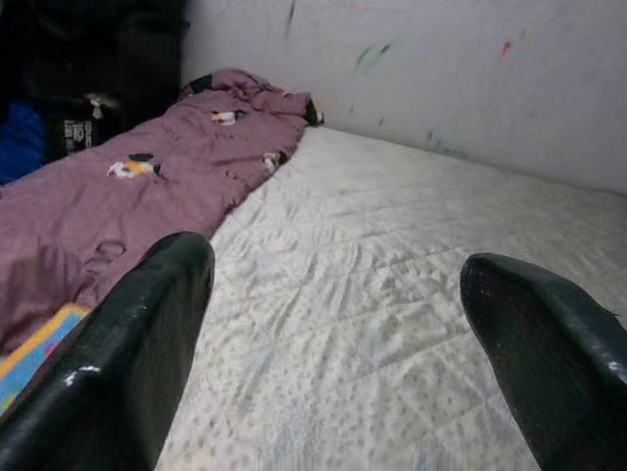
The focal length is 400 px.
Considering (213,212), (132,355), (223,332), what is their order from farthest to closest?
(213,212) > (223,332) > (132,355)

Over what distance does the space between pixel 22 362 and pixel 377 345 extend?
412 mm

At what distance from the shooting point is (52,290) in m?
0.469

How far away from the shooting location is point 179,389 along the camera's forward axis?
0.083 metres

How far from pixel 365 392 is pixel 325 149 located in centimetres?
88.0

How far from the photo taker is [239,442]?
0.397m

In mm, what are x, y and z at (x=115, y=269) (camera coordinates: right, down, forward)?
(-278, 46, 550)

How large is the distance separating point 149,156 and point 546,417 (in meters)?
0.966

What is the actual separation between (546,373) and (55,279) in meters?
0.535

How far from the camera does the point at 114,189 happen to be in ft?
2.487

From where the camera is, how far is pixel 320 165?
1105 mm

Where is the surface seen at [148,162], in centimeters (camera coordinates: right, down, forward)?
(-37.3, -16.4, 88.4)

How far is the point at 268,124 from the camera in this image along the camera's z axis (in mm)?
1215

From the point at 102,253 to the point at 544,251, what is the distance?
2.891ft

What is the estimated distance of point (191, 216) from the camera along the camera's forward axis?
71.1cm

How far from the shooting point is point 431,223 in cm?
91.1

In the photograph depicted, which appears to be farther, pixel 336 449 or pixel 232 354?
pixel 232 354

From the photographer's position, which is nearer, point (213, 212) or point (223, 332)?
point (223, 332)

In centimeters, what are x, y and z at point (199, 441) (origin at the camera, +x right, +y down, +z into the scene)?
(-11.5, 20.2, 39.1)

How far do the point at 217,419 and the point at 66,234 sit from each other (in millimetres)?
392

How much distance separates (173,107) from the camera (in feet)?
3.993

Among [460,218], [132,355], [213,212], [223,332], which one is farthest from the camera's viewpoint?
[460,218]

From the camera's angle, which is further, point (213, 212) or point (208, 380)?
point (213, 212)
